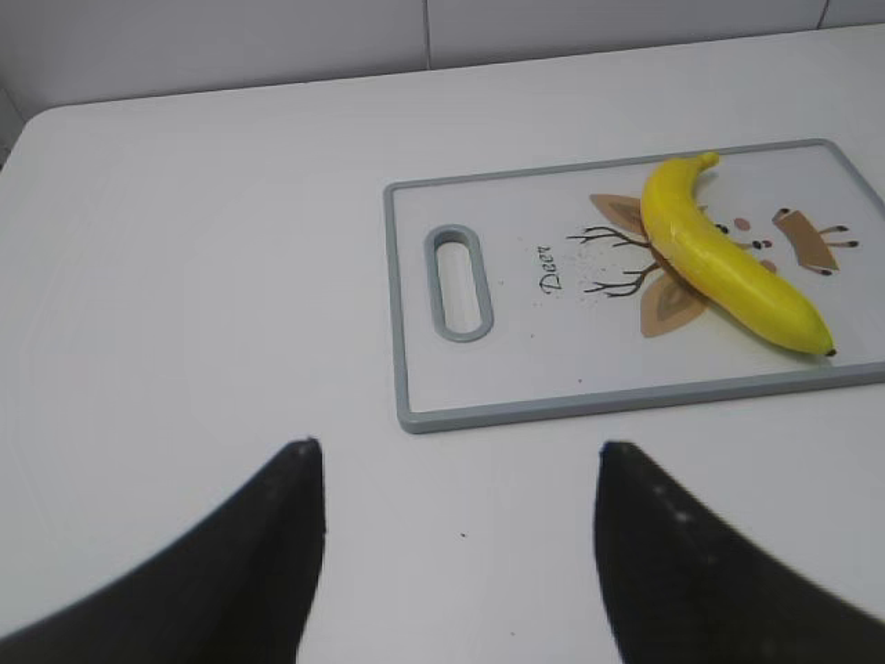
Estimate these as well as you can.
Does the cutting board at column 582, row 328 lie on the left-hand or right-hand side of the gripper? Right
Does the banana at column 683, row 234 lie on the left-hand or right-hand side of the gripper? Right
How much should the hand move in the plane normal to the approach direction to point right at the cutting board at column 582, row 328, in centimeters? 8.3 centimeters right, 9.0 centimeters down
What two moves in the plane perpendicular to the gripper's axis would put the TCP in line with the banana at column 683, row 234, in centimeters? 15.0 centimeters right, 3.6 centimeters down
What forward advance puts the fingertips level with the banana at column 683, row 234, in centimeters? Approx. 33.3 centimeters
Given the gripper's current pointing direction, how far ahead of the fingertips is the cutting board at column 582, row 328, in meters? Approx. 0.302 meters
